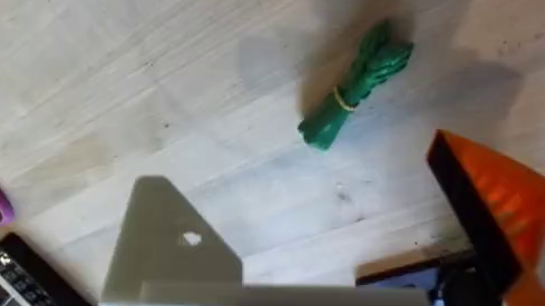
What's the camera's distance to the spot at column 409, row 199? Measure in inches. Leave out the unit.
13.0
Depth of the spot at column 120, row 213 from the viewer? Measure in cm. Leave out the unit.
39.0
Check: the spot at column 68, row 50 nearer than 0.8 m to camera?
Yes.
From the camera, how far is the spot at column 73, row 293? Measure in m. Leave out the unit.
0.459
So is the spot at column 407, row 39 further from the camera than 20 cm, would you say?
Yes.
